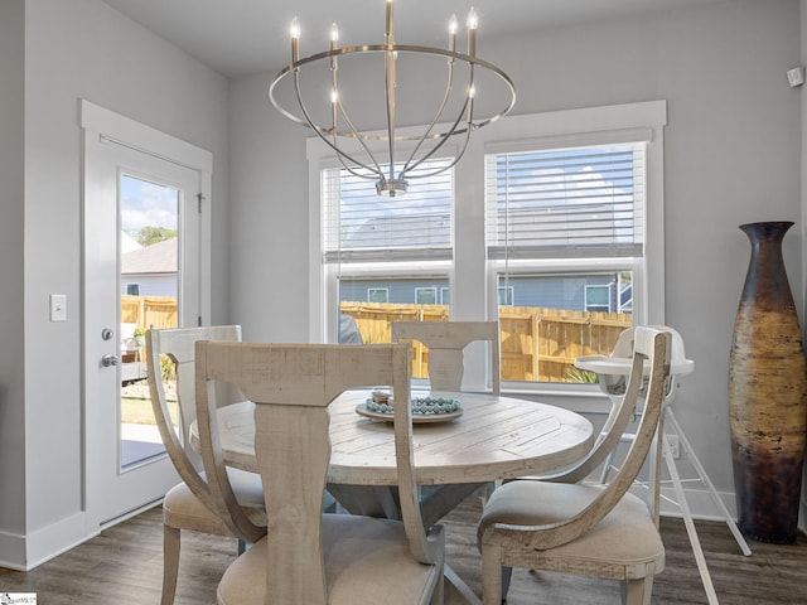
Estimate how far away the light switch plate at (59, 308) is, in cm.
263.7
